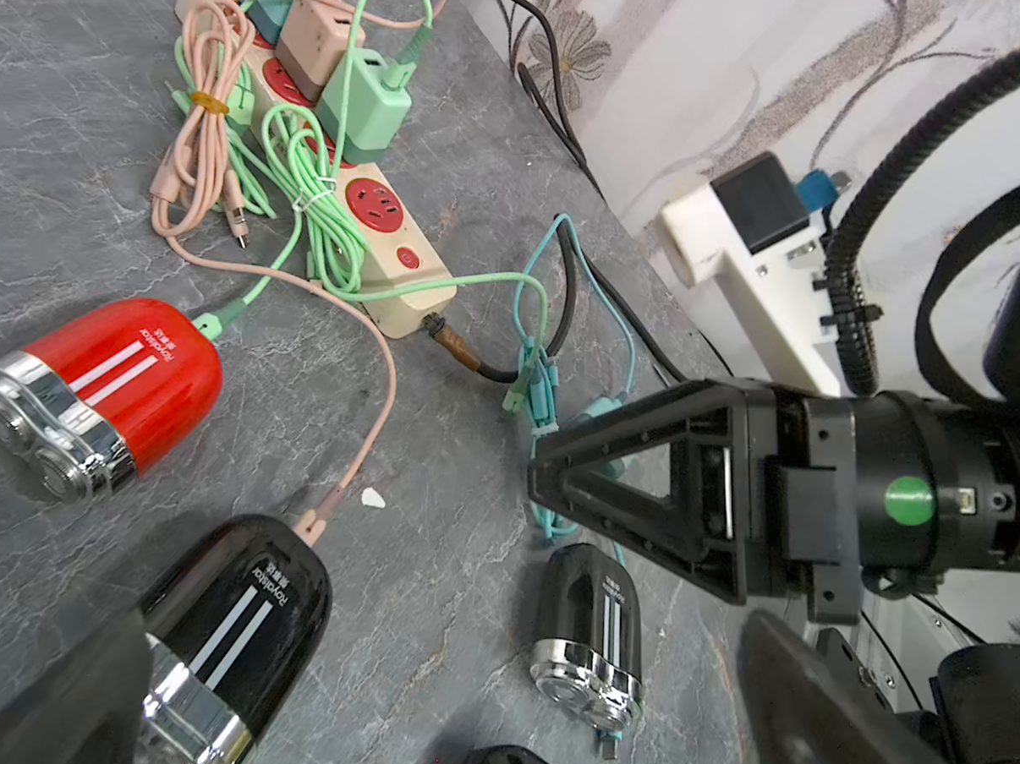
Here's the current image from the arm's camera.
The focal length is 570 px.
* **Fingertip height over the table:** 143 mm
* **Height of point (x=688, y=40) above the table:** 139 mm
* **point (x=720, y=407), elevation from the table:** 145 mm
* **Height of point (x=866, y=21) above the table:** 247 mm
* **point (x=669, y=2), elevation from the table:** 147 mm
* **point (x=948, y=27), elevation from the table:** 281 mm
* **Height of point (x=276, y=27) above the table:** 48 mm
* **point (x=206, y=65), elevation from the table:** 50 mm
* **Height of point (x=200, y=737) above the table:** 34 mm
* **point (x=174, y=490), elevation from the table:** 0 mm
